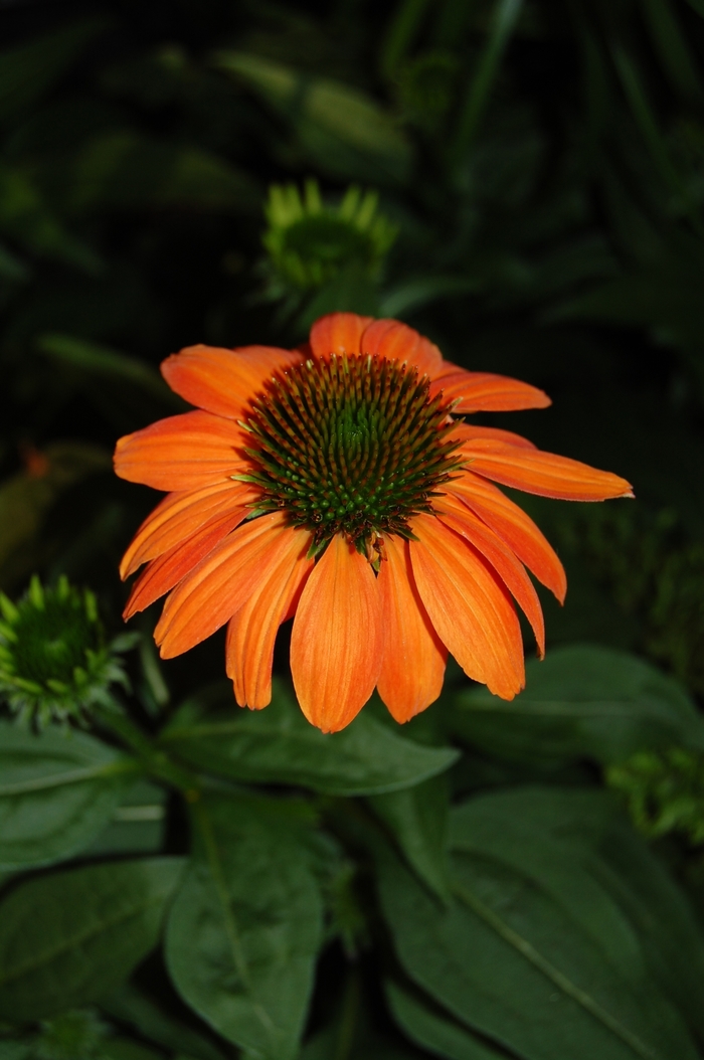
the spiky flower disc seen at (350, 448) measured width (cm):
3.3
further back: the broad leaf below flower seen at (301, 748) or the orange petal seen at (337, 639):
broad leaf below flower
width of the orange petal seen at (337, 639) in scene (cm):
1.3
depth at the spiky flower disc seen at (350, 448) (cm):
21.9
